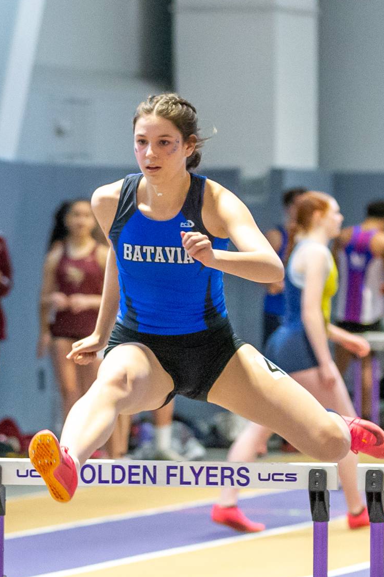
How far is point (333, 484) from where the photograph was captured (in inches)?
316

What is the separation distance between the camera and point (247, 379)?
8179 mm

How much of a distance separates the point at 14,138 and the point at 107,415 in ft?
39.5

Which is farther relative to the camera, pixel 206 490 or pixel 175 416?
pixel 175 416

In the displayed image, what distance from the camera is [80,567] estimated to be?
11.6m

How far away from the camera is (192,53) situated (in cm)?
2395

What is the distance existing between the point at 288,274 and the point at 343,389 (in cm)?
105

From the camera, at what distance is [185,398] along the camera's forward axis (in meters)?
20.6

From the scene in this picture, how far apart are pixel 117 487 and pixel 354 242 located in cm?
427

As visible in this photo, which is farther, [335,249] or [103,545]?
[335,249]

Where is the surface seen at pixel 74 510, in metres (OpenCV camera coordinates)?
(-0.74, 1.39, 14.77)

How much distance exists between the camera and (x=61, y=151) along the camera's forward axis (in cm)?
2219

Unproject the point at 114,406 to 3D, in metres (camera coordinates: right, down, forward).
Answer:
(-0.26, 0.39, 7.77)

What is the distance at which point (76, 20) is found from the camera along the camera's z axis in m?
23.2

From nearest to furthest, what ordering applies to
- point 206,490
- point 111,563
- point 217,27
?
point 111,563, point 206,490, point 217,27

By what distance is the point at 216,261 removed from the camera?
7.39m

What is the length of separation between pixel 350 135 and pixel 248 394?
19.0m

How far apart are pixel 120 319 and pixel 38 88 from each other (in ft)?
43.3

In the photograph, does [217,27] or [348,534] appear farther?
[217,27]

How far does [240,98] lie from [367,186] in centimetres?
184

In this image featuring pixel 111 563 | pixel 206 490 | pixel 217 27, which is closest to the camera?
pixel 111 563

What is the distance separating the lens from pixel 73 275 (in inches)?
681

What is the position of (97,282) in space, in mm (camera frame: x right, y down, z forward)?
(-697, -42, 17280)
